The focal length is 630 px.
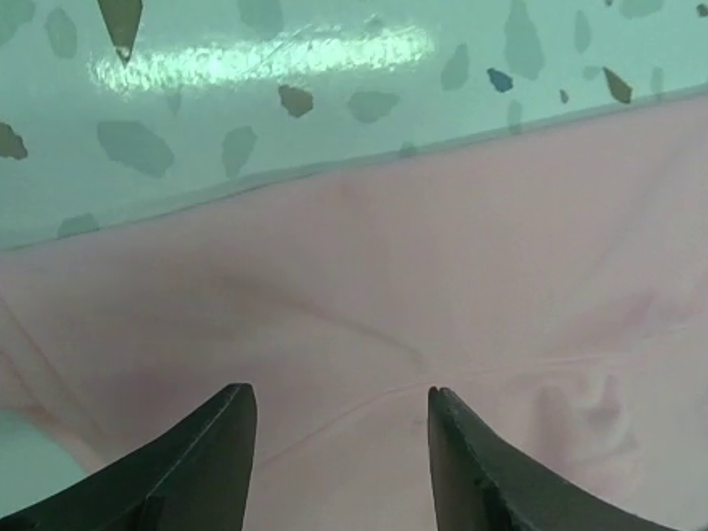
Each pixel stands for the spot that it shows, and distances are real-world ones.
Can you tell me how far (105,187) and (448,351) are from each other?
0.411 feet

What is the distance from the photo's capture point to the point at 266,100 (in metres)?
0.185

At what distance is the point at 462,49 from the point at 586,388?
14.6 cm

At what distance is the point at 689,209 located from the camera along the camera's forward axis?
262 mm

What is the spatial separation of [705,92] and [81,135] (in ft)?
0.770

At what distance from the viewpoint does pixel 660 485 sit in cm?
29.0

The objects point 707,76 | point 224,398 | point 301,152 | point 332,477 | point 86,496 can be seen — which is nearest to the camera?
point 86,496

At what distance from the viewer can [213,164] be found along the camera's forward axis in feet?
0.597

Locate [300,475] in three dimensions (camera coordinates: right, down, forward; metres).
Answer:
(-0.018, 0.071, 0.211)

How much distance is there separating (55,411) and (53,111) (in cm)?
8.1

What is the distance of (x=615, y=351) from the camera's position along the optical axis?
0.854 feet

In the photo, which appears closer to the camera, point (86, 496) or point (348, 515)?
point (86, 496)

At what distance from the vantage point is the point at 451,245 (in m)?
0.218

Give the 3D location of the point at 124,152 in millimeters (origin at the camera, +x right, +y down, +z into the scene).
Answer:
(-62, -30, 172)

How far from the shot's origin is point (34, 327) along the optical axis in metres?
0.170

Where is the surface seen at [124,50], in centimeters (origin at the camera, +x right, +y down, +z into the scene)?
(-6.0, -5.6, 16.8)

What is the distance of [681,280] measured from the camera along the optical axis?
26.8 centimetres

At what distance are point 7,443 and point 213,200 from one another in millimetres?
88

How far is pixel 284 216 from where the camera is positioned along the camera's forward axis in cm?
19.2

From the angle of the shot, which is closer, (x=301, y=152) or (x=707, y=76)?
(x=301, y=152)

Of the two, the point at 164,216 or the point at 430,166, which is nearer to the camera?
the point at 164,216

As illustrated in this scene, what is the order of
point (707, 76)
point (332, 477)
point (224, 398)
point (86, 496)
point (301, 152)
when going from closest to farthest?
point (86, 496)
point (224, 398)
point (301, 152)
point (332, 477)
point (707, 76)

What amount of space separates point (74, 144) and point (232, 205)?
0.044 m
